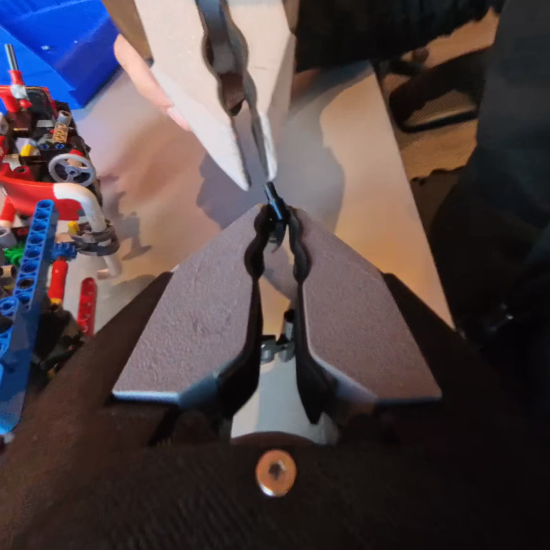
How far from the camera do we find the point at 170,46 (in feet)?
0.420

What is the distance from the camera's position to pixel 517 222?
167mm

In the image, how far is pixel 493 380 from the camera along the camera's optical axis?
0.226 ft

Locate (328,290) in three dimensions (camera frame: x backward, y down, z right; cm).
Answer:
(-9.0, 0.3, 1.5)

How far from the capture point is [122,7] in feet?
0.423

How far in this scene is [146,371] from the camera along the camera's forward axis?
0.071 m

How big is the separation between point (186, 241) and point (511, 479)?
0.714ft

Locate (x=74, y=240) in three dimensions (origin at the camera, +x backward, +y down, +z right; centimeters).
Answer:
(-17.9, -2.0, -10.7)

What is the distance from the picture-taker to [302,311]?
8.4 centimetres

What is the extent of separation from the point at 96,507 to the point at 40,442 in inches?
0.76

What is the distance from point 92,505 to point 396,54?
0.375 metres

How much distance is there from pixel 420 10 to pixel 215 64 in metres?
0.207

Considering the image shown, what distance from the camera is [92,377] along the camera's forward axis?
0.071 m

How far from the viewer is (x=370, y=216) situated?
0.208 metres

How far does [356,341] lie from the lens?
77mm

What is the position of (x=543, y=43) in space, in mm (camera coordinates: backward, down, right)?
(-133, -103, 118)
